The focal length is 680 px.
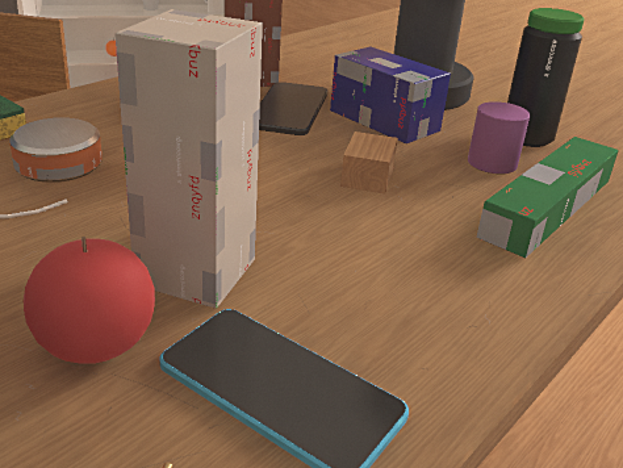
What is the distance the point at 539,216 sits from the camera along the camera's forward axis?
22.35 inches

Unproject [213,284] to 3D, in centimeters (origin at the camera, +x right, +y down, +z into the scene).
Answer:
(-7.0, 3.6, 48.2)

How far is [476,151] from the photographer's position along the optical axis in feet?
2.357

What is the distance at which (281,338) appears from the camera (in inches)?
18.06

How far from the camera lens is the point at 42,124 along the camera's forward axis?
666 millimetres

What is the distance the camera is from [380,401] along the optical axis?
417mm

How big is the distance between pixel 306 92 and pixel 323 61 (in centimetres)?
16.7

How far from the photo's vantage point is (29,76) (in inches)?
59.66

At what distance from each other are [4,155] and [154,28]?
0.339 m

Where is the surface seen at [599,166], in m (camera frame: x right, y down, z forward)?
(0.277, -0.065, 0.662)

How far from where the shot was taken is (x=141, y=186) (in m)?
0.460

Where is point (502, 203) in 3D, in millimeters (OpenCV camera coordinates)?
(162, -26, 583)

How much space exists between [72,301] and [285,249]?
0.213m

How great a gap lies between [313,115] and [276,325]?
383 millimetres

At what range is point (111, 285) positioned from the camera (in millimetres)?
401

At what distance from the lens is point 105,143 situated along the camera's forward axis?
2.354 ft
